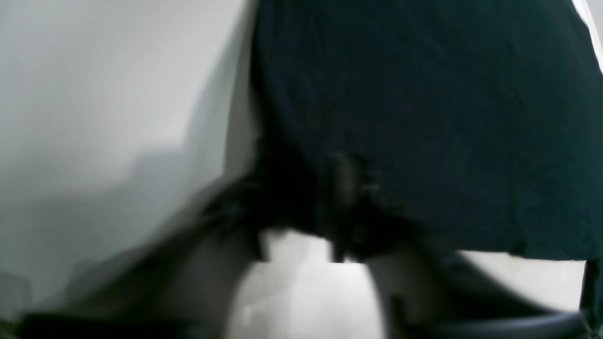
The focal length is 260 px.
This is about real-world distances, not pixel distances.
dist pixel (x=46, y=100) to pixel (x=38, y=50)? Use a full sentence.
Measured point to point, pixel (x=46, y=100) and pixel (x=38, y=50) are 1.9 cm apart.
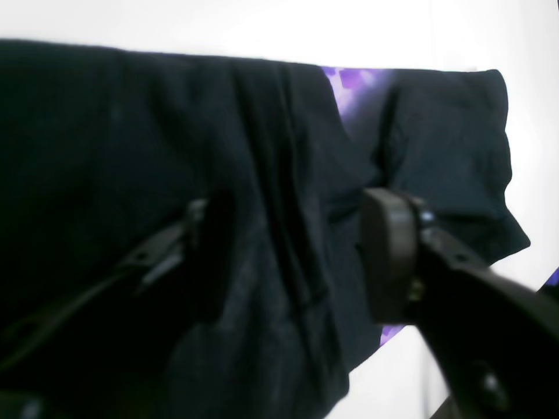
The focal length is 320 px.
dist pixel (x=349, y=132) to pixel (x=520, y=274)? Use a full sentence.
Measured point to point, pixel (x=349, y=132) and pixel (x=520, y=274) are 34.5 cm apart.
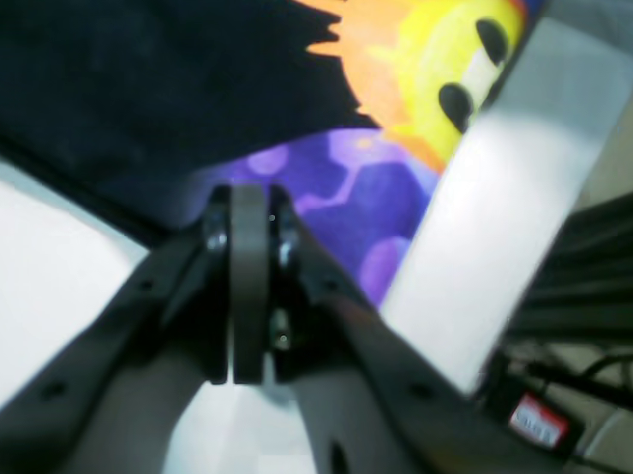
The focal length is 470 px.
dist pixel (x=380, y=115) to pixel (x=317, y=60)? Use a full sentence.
Measured point to point, pixel (x=380, y=115) and pixel (x=317, y=60) are 3.5 cm apart.
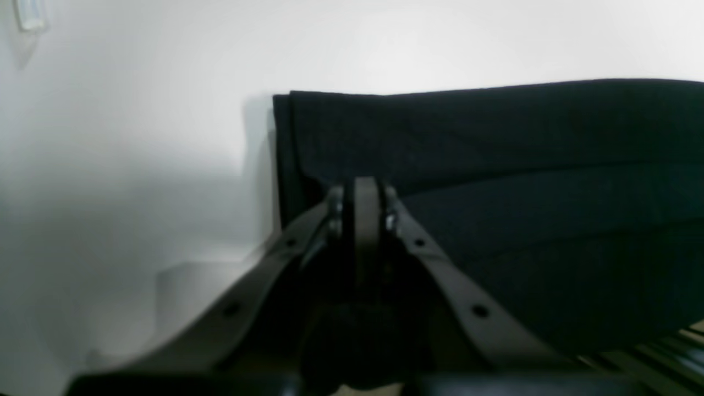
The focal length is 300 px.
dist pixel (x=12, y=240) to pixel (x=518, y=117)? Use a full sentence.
Measured point to point, pixel (x=12, y=240) and pixel (x=518, y=117) are 31.7 cm apart.
